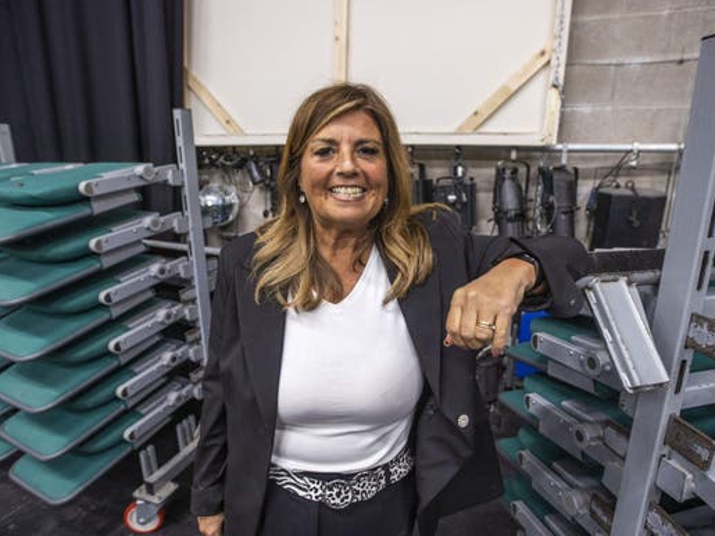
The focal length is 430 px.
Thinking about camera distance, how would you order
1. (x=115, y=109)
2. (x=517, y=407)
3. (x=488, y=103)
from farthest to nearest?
(x=115, y=109) → (x=488, y=103) → (x=517, y=407)

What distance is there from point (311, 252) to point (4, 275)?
1310mm

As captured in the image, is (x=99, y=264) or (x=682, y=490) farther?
(x=99, y=264)

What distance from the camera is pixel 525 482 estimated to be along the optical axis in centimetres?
131

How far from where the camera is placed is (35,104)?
10.4 feet

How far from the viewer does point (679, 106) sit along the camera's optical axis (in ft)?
7.35

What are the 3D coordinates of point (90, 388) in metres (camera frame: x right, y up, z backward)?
(-1.08, -0.49, -1.82)

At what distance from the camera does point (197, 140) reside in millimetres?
3170

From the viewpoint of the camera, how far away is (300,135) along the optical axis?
992 mm

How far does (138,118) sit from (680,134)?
11.0 ft

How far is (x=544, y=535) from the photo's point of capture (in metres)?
1.13

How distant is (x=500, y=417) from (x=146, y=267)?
2.05 m

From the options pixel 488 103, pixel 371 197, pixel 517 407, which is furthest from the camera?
pixel 488 103

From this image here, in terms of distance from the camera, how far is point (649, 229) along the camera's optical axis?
2220 millimetres

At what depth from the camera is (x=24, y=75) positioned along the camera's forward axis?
10.5 feet

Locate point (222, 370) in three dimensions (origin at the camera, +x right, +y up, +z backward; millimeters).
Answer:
(-299, -229, -981)

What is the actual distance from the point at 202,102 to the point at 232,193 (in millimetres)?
658

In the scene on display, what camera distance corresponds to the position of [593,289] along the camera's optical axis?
704 mm

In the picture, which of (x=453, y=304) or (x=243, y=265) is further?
(x=243, y=265)

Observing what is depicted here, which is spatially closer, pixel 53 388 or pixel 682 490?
pixel 682 490

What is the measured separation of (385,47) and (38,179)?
6.23 ft

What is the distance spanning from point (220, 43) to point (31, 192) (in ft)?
6.50

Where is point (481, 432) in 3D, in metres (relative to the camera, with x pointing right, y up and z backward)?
(0.31, -0.42, -1.06)
